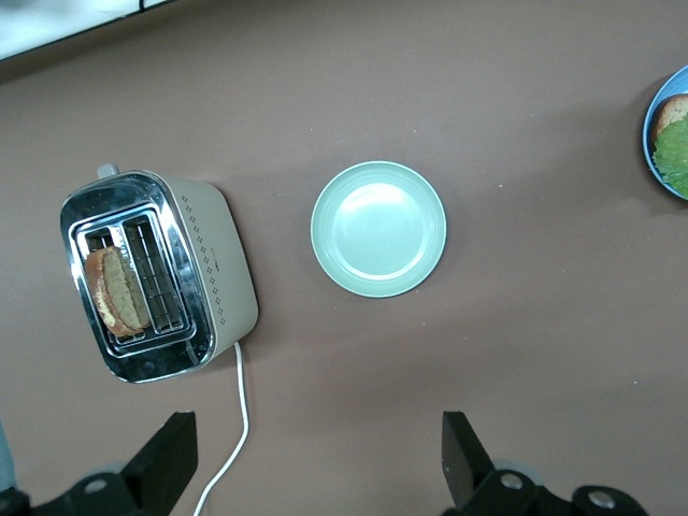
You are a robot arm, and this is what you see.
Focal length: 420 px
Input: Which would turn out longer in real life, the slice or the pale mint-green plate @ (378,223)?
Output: the pale mint-green plate
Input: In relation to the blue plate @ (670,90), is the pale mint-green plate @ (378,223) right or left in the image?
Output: left
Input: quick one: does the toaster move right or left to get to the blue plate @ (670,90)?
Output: right
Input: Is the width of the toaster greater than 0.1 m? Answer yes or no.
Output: yes
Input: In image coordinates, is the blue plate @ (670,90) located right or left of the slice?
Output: right
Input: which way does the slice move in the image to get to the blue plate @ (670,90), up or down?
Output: up
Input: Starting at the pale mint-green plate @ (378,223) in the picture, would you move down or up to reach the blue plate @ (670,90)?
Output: up
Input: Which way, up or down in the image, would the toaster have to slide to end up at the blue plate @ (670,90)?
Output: up
